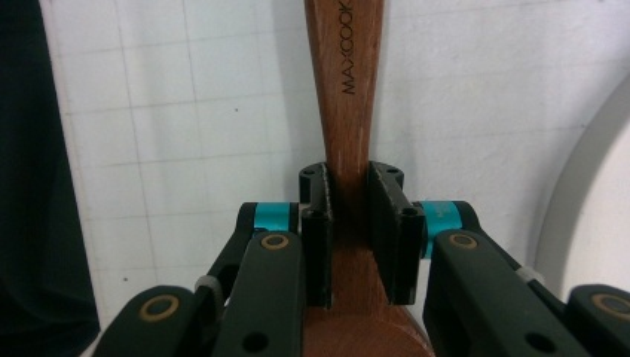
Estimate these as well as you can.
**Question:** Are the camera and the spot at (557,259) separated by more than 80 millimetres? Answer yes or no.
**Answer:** yes

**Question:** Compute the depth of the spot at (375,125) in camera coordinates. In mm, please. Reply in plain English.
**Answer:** Relative to the camera, the spot at (375,125) sits at a depth of 106 millimetres.

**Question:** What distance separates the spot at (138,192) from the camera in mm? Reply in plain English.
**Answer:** The spot at (138,192) sits 116 millimetres from the camera.

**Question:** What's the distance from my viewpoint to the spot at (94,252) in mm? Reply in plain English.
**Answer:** The spot at (94,252) appears at a camera distance of 121 millimetres.

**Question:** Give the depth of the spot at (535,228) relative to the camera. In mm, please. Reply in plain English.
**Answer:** Looking through the camera, the spot at (535,228) is about 107 millimetres away.

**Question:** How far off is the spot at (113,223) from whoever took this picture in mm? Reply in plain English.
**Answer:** The camera is separated from the spot at (113,223) by 119 millimetres.

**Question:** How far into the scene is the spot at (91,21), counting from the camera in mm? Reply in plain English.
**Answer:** The spot at (91,21) appears at a camera distance of 109 millimetres.

